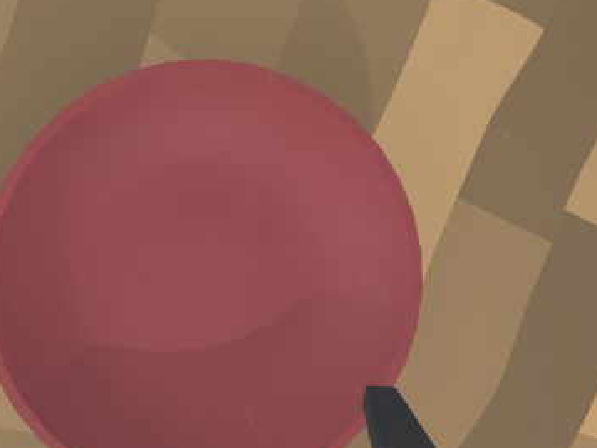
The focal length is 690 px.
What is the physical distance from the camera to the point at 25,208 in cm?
16.7

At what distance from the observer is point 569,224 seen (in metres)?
0.228

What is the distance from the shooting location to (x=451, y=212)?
8.56 inches

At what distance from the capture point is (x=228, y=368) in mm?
197

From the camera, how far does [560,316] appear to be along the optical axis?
9.04 inches

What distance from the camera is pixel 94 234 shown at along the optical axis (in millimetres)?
184

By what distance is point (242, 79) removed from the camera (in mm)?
176

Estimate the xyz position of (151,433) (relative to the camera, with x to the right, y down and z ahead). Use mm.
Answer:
(-41, 58, 185)

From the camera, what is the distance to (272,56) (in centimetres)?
20.0

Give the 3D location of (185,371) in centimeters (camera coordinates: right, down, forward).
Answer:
(-3.2, 4.2, 19.4)

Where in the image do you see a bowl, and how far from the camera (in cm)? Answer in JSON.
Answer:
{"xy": [198, 281], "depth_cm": 19.3}
